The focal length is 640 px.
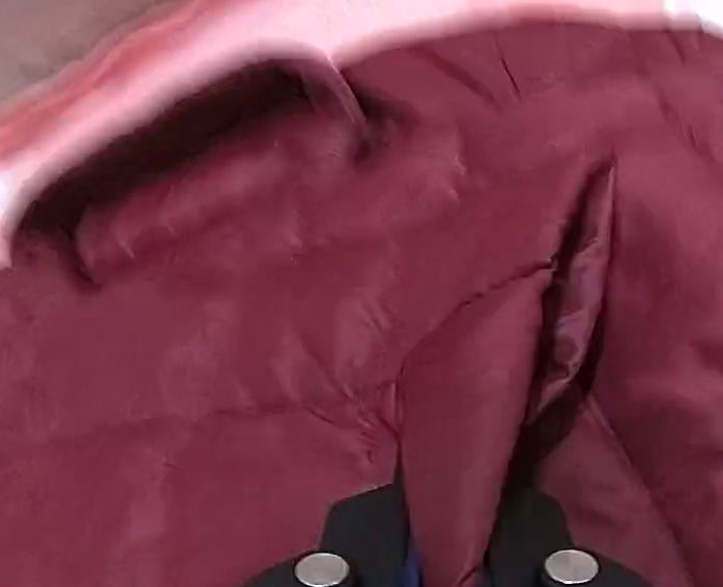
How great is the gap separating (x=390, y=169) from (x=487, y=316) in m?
0.10

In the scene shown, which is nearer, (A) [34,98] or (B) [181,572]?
(B) [181,572]

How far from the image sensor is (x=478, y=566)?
0.278ft

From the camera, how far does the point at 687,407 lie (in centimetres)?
11.5

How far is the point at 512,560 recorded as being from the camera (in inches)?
3.24

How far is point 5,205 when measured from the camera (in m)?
0.47

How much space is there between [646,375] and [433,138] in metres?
0.12

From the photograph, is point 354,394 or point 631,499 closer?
point 631,499

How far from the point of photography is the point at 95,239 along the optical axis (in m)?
0.35

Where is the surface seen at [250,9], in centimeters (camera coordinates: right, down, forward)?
(-8.0, -19.2, 40.8)

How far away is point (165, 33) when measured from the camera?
46.2cm

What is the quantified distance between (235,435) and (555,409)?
9.3 centimetres

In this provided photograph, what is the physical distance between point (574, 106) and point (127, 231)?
0.25 metres

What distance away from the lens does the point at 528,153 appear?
181 mm

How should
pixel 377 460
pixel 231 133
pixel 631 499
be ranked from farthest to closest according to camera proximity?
pixel 231 133 → pixel 377 460 → pixel 631 499

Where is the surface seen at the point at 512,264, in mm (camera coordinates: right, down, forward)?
(33, -6, 137)

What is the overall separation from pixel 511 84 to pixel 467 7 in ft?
0.31

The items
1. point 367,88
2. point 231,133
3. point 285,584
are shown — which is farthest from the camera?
point 231,133

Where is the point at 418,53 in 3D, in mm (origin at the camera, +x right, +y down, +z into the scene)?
(23, -102, 260)

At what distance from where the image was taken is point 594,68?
8.32 inches

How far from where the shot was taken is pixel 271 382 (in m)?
0.18

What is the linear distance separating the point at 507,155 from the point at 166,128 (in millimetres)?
189

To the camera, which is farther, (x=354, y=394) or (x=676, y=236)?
(x=354, y=394)
